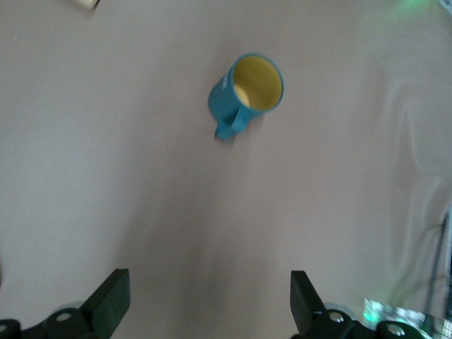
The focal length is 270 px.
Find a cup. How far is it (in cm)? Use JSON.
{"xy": [250, 90], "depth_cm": 43.4}
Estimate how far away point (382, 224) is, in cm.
57.2
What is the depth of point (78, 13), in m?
0.37
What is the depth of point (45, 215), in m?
0.33
